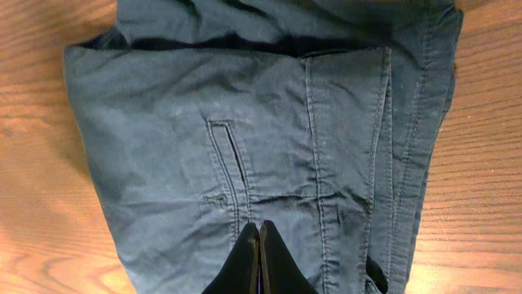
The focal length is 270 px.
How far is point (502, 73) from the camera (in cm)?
14.6
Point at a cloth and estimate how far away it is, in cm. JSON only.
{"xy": [259, 106], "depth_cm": 15.8}
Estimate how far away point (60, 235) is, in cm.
35.9
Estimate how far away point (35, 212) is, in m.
0.359
